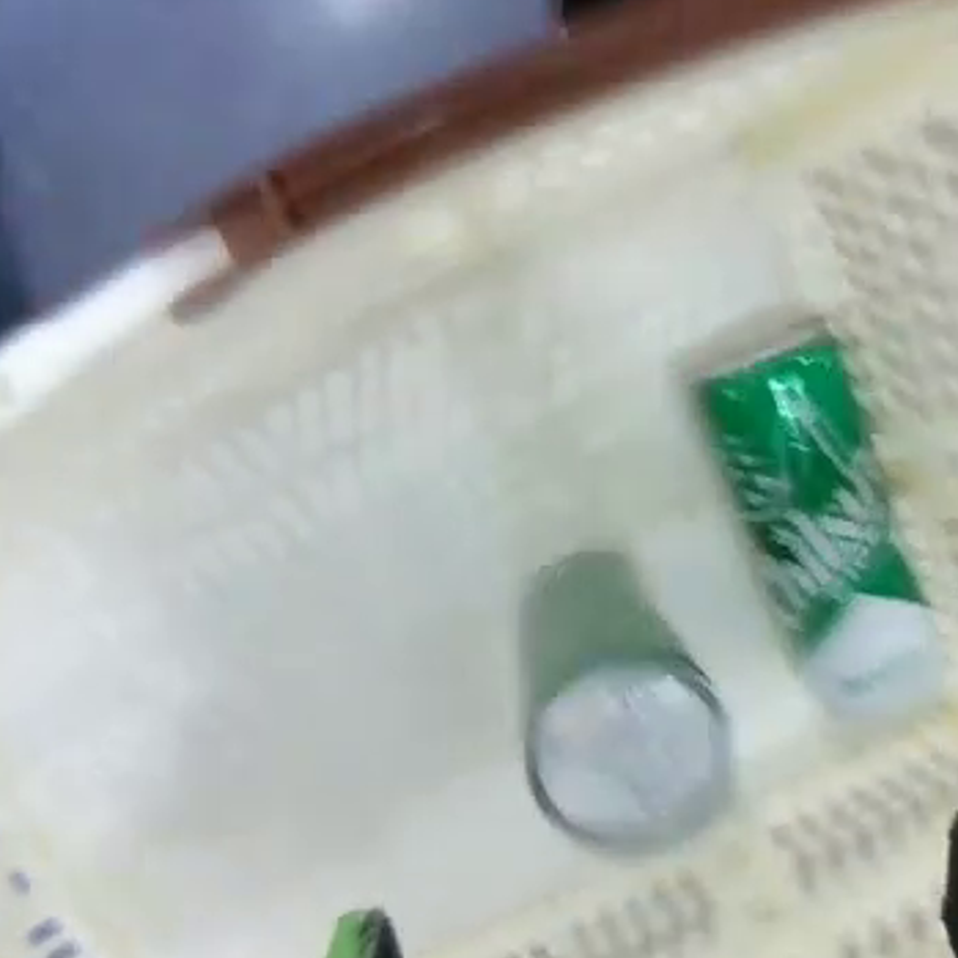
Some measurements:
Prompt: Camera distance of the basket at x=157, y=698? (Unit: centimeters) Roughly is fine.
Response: 35cm

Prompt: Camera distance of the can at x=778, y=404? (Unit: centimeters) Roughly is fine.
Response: 30cm

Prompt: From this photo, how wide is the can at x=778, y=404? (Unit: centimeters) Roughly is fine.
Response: 5cm

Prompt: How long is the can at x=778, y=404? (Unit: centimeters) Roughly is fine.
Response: 14cm

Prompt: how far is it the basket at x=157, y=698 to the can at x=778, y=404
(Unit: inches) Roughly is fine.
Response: 10in

